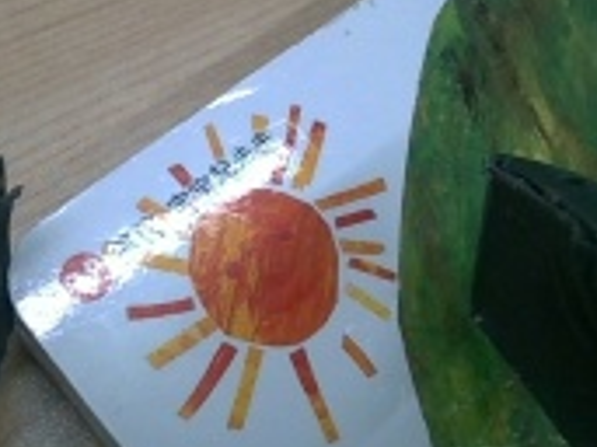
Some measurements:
Operator: Along the viewing direction, how far away is the point at 525,130?
Robot: It's about 116 mm away.
Operator: Quick one: depth of the point at 40,288?
Robot: About 90 mm from the camera.
Operator: Judging by depth only, is the point at 392,413 nearer to the viewer than the point at 75,151? Write 1 for yes and 0 for no.
Robot: 1
Operator: Could you estimate how far the point at 176,396 is from the camera?
Robot: Close to 89 mm.
Operator: What's the camera's distance to the point at 190,375?
Robot: It's about 90 mm away.
Operator: the camera and the point at 343,445 less than 200 mm apart? Write 1 for yes and 0 for no.
Robot: 1
Operator: Measure how far the point at 75,151 and the point at 40,288 are from each other.
Robot: Roughly 39 mm.
